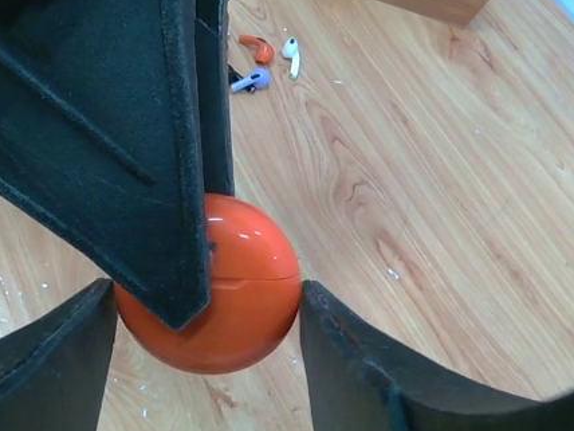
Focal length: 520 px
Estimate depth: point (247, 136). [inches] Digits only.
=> 15.2
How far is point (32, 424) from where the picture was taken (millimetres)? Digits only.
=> 84
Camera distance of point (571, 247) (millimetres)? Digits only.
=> 432
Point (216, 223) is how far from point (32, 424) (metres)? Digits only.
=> 0.060
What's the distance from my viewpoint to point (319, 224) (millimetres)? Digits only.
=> 371
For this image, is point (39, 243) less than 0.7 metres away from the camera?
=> yep
